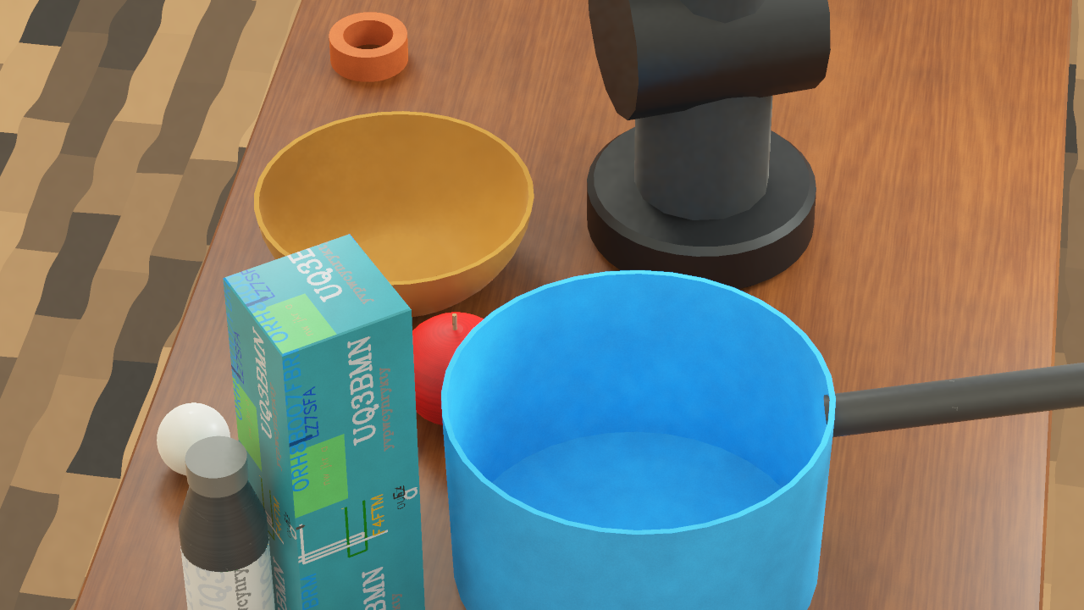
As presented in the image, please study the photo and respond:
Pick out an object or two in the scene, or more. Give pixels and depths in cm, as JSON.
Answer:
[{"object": "ball", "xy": [187, 431], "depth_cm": 169.1}, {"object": "box", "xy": [329, 427], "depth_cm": 150.5}]

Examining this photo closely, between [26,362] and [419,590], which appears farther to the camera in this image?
[26,362]

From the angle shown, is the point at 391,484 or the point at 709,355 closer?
the point at 391,484

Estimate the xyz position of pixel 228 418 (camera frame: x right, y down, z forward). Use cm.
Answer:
(-17.5, 6.4, 175.2)

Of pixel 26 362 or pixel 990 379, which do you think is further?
pixel 26 362

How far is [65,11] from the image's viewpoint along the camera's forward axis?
3.578 metres

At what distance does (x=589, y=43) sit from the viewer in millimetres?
2023

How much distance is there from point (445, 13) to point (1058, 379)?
24.39 inches

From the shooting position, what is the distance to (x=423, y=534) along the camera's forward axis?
1.681 metres

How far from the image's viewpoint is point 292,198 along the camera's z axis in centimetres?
185.1

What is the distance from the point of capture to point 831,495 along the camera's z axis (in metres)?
1.702

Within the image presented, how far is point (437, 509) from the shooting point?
1695mm

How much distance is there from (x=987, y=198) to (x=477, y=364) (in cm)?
40.7

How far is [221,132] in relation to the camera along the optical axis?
3401 millimetres

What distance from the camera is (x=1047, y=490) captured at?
5.593 ft

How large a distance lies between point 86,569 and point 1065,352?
3.229 feet

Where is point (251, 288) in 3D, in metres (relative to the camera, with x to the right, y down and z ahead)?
(-0.138, -0.008, 1.498)

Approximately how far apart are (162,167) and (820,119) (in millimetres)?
1512
